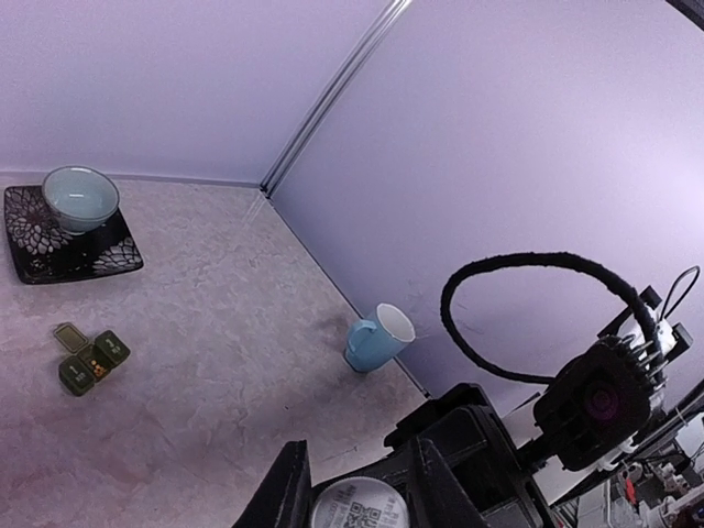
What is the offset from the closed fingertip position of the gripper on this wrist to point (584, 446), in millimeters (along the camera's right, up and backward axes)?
(82, -14, -18)

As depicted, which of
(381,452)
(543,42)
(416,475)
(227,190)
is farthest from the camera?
(227,190)

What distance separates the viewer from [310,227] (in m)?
0.962

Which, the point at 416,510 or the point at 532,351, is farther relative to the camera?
the point at 532,351

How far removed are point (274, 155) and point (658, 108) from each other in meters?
0.864

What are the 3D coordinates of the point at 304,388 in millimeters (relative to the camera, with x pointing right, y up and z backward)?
(-74, -187, -563)

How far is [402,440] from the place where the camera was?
186mm

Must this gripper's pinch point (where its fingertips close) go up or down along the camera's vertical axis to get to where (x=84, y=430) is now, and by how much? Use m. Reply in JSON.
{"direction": "down", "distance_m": 0.122}

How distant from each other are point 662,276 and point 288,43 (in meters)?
0.845

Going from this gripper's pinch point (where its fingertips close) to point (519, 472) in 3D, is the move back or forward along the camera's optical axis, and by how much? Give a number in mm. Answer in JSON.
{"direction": "forward", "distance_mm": 47}

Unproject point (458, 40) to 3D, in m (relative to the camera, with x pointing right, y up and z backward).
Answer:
(0.223, 0.477, -0.712)

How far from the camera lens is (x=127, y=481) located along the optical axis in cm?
30.5

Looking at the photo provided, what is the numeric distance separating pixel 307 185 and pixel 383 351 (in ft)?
1.656

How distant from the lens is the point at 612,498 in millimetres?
647

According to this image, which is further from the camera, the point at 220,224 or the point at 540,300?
the point at 220,224

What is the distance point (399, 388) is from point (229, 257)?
0.397 metres

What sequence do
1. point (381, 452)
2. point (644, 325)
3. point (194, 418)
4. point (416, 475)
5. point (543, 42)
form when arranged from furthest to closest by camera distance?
point (543, 42), point (381, 452), point (194, 418), point (644, 325), point (416, 475)

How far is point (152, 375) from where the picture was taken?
1.366 ft

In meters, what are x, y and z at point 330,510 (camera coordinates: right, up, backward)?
(-0.005, -0.059, -0.080)

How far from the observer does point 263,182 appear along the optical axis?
98.8 centimetres

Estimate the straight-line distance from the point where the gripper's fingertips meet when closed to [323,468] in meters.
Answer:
0.440

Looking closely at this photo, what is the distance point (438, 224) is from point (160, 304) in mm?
545

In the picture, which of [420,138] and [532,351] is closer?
[532,351]

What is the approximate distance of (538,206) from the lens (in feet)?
2.190

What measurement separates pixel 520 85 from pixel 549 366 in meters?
0.551

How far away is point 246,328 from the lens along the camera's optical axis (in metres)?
0.581

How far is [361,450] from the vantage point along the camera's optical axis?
1.753 feet
